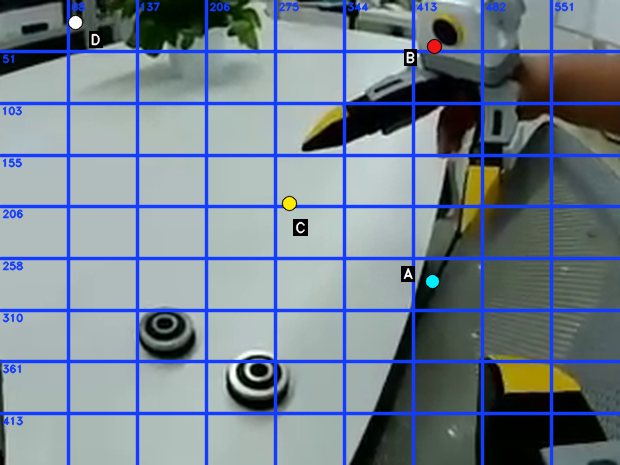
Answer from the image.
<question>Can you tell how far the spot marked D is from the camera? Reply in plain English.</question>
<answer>Its depth is about 2.210 m.</answer>
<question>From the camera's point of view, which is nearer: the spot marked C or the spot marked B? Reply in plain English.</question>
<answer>Closer: the spot marked B</answer>
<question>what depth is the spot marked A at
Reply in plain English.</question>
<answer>Somewhere near 0.419 m.</answer>
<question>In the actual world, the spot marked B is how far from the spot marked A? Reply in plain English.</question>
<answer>Just about 0.231 m.</answer>
